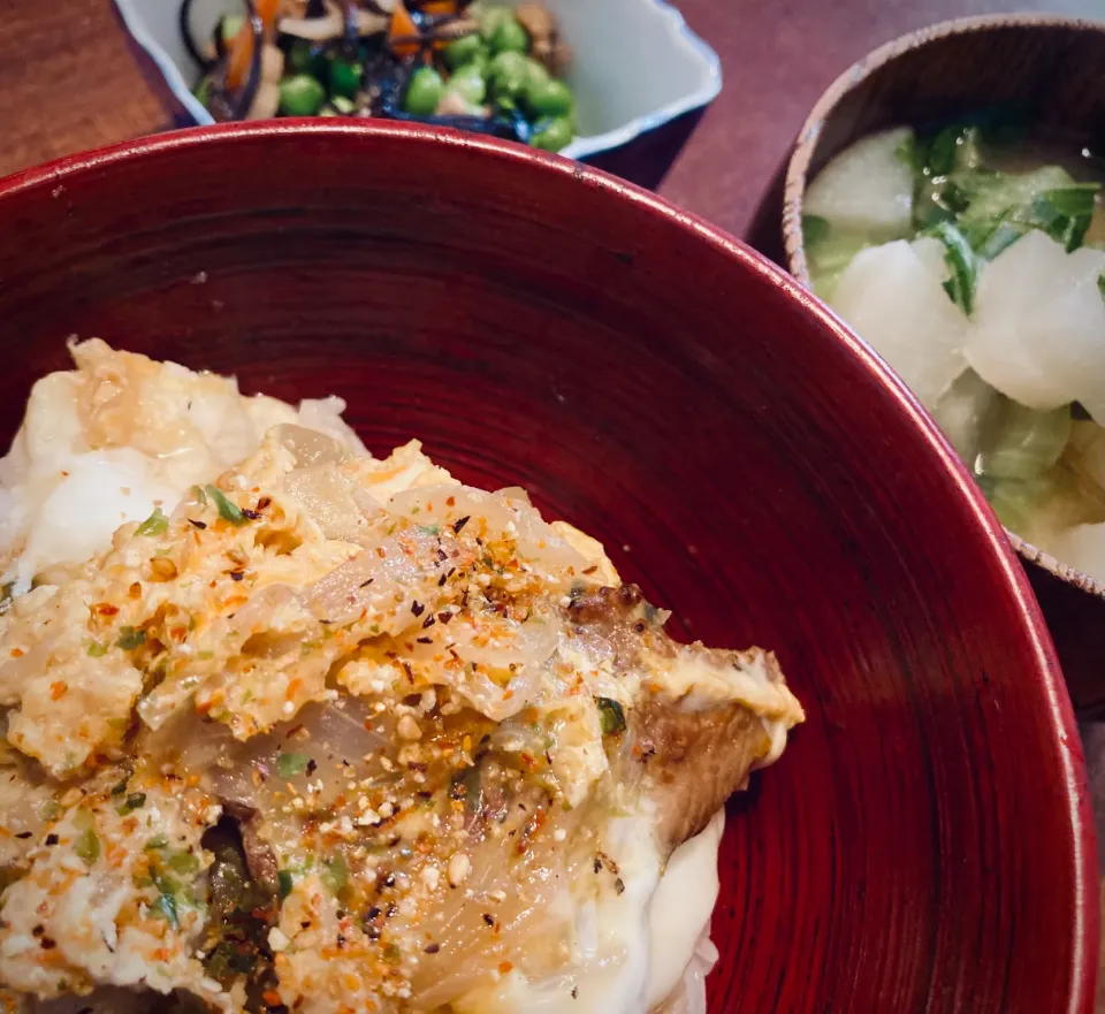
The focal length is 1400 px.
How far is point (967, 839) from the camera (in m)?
0.181
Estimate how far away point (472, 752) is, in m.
0.168
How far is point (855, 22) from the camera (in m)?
0.327
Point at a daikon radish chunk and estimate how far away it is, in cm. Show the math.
Pixel: (906, 313)
Opposite edges: (870, 248), (946, 389)
Size in the image = √((946 − 870)² + (389 − 248)²) = 160 px
True size ≈ 2.8 cm
Distance = focal length × true size / size in the image = 1400 × 2.8 / 160 = 24.5 cm
